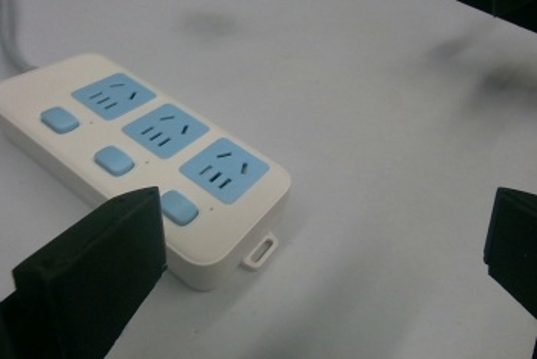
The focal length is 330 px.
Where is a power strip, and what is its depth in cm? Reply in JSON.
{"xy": [138, 159], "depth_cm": 16.6}
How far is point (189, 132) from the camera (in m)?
0.18
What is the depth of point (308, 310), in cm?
16.1
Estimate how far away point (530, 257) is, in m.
0.07
